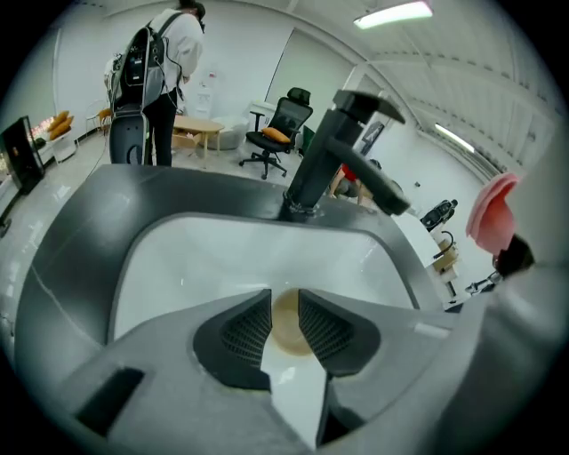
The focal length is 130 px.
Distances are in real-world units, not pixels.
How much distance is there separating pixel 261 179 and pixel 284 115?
93.5 cm

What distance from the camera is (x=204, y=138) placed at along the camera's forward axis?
120.0cm

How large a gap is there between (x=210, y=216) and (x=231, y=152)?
7.137 ft

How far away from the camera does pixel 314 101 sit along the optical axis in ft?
7.631

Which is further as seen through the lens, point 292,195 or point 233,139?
point 233,139

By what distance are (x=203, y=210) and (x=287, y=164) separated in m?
2.332

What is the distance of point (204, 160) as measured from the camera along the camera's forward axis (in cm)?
138.4

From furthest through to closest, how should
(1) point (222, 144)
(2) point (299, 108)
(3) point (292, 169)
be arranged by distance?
1. (3) point (292, 169)
2. (1) point (222, 144)
3. (2) point (299, 108)

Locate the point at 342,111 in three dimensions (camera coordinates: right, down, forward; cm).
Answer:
(7.5, -14.6, 13.7)

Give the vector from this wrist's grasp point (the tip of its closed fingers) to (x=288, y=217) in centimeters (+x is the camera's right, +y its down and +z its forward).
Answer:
(-0.2, -6.2, 9.7)

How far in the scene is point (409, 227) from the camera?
104.3cm

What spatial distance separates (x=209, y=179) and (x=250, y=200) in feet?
0.251

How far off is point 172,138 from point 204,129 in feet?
1.083

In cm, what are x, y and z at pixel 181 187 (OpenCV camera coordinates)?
(-14.7, -5.1, 16.0)

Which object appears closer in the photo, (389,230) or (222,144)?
(389,230)

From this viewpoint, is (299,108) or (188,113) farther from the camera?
(188,113)

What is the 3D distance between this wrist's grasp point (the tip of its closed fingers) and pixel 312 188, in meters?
0.147

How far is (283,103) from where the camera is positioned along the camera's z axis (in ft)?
4.805

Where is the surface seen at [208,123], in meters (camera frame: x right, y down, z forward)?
(-0.930, -1.219, 1.280)

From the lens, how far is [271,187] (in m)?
0.239

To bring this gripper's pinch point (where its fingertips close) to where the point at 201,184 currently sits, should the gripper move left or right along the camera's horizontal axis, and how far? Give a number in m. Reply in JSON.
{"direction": "left", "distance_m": 0.133}

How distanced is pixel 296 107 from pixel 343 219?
192.0 centimetres

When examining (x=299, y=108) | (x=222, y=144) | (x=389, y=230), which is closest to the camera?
(x=389, y=230)

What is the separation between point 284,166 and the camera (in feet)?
7.089

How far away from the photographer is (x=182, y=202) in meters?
0.147

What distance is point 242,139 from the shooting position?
198.9 centimetres
